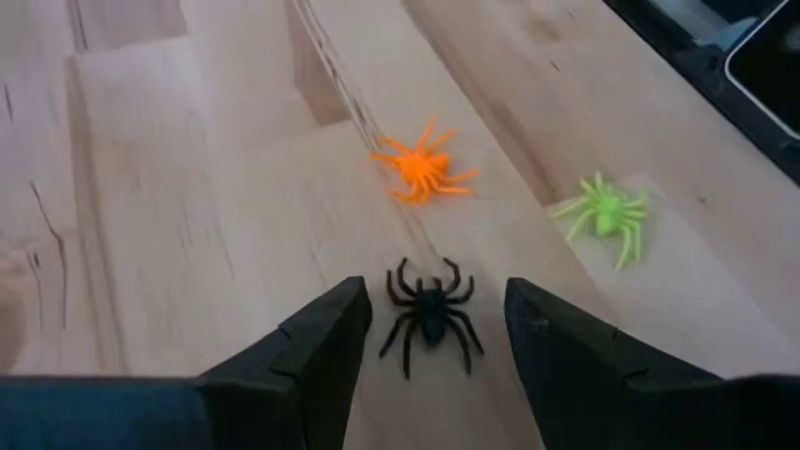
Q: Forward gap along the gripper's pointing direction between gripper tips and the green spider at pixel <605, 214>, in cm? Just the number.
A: 2.9
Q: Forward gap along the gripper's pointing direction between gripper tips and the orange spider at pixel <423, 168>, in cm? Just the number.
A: 3.3
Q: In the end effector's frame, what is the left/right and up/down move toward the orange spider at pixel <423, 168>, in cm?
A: left 0.4, up 2.9
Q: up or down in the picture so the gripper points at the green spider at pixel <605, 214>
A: up
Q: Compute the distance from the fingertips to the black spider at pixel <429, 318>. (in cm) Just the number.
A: 0.6
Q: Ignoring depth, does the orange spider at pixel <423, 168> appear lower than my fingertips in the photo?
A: no
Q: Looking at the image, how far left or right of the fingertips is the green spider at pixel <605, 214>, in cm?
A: right 5.6
